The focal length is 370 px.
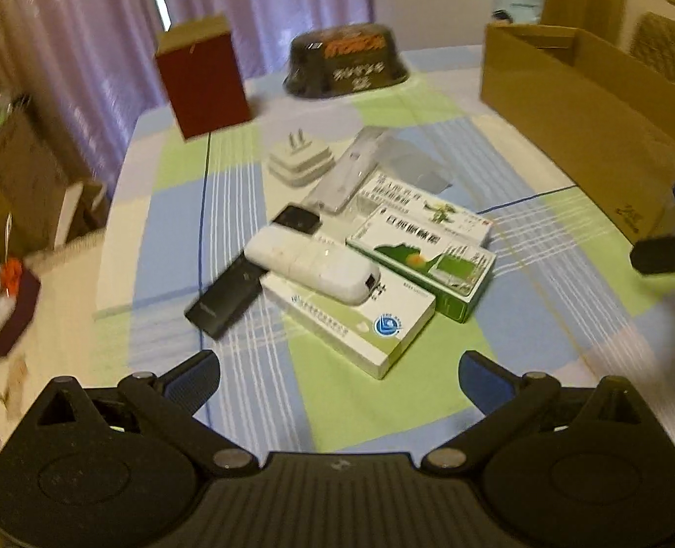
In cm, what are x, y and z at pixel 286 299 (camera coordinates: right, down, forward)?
(-3.9, 1.9, 27.5)

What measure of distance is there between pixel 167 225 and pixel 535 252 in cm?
38.2

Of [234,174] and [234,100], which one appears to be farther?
[234,100]

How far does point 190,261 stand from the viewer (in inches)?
13.38

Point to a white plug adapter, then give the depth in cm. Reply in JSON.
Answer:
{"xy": [300, 163], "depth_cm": 37.4}

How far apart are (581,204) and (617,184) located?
5.2 cm

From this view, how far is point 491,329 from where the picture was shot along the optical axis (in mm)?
266

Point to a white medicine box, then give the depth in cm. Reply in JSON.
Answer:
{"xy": [354, 317], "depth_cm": 25.9}

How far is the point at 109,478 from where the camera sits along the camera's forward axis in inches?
1.87

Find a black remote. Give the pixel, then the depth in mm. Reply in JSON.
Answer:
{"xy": [231, 293], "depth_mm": 297}

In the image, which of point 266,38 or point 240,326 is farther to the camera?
point 266,38

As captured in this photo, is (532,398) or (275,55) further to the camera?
(275,55)

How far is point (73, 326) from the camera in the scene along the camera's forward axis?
2.054ft

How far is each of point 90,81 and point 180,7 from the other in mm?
464

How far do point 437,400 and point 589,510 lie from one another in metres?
0.21

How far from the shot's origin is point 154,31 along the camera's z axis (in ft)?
3.37

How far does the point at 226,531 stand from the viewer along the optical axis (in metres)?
0.04

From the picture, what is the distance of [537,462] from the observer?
0.176ft

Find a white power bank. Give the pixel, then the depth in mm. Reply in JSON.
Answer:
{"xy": [312, 263], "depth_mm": 274}

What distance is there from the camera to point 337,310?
263mm

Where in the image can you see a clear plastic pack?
(349,172)

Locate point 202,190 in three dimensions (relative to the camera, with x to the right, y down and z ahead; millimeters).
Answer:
(-160, -98, 403)

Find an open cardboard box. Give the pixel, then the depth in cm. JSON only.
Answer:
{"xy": [589, 114], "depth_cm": 29.1}
